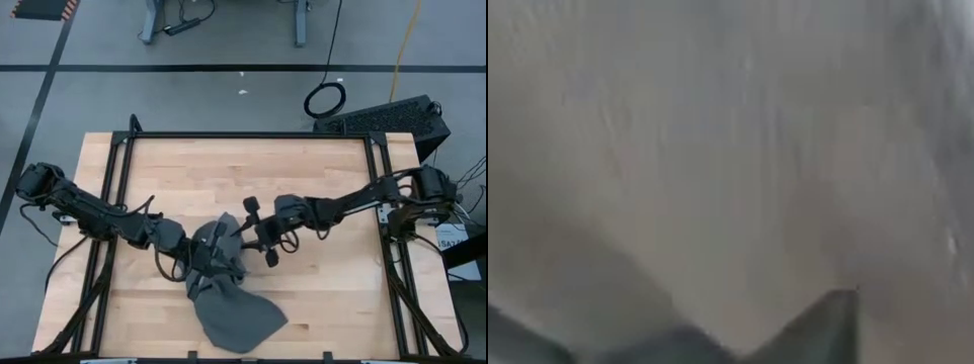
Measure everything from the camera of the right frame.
What's nearer the camera in this picture, the towel at (618,49) or pixel (786,40)?
Answer:
pixel (786,40)
Which is nearest the camera out of pixel (751,217) and pixel (583,208)?
Answer:
pixel (751,217)
Could you work out the distance between pixel (786,40) and the towel at (618,49)?
Answer:
31mm
What's the range from the camera to pixel (565,305)?
Answer:
187mm
Depth reading at pixel (878,342)?
Answer:
106mm
